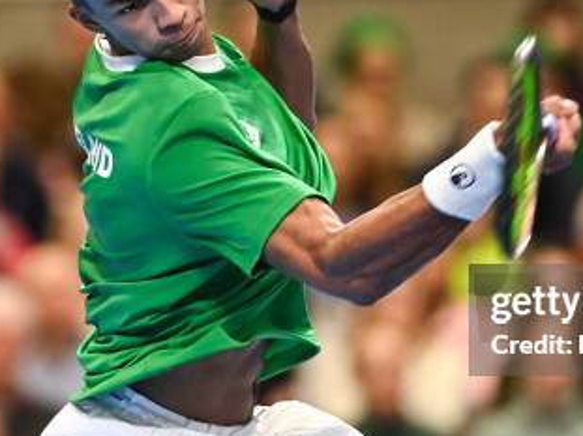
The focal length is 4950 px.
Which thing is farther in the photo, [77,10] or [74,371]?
[74,371]

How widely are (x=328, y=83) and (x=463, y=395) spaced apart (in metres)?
5.50

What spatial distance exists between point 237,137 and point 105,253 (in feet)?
1.87

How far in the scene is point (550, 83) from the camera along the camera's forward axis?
17502 mm

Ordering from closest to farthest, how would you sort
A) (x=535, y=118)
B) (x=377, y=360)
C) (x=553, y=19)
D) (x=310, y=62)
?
(x=535, y=118) < (x=310, y=62) < (x=377, y=360) < (x=553, y=19)

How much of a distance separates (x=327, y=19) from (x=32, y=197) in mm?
2120

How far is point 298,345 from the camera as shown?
971 centimetres

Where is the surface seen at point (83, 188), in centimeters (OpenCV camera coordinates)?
(-39, -6, 935)

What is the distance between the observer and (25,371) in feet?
52.8

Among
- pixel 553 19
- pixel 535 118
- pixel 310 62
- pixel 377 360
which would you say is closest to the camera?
pixel 535 118

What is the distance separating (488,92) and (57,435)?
8.77 metres

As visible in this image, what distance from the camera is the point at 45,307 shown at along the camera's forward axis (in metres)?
16.5

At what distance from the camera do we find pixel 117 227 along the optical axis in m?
9.21

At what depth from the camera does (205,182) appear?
28.9ft

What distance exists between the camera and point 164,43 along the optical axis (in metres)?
9.14

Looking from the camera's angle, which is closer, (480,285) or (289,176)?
(289,176)

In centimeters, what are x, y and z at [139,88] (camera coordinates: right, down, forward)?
(-28, -24, 909)

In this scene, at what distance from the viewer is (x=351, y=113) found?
1862 cm

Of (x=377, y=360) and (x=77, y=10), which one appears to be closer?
(x=77, y=10)

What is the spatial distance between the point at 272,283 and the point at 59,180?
951 cm

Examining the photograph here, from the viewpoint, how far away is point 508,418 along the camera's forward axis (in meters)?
14.2

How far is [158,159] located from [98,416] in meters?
0.78

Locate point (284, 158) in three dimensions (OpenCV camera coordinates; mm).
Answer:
(-14, -114, 9391)
